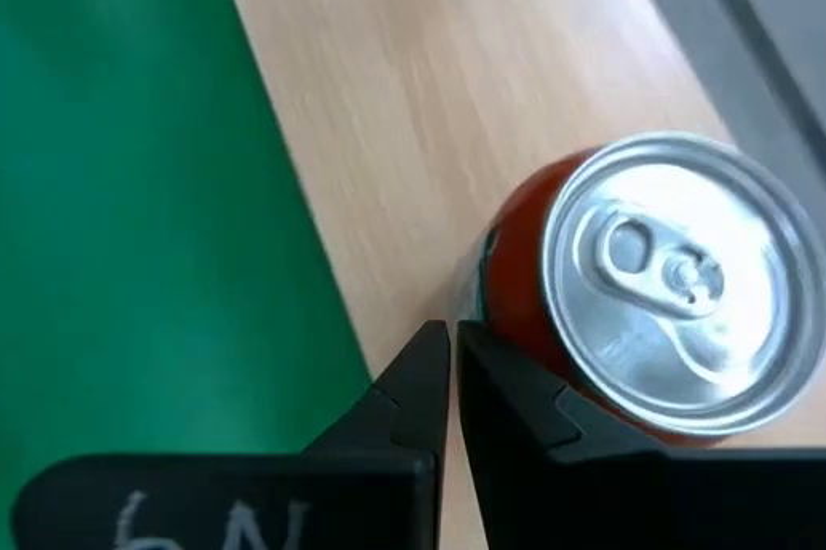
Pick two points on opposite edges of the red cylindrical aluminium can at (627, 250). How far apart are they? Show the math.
Actual span ≈ 6.4 cm
Endpoints: (525, 182), (813, 374)
Apparent span = sqrt((813 - 525)^2 + (374 - 182)^2) = 346 px
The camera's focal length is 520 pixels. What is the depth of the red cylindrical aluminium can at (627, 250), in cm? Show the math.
Distance = focal length * actual span / apparent span = 520 * 6.4 / 346 = 9.6 cm
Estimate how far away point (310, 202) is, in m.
0.215
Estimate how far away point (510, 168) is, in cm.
22.9
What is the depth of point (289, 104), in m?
0.225
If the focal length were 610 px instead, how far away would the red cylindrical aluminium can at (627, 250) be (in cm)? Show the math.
Distance = focal length * actual span / apparent span = 610 * 6.4 / 346 = 11.3 cm
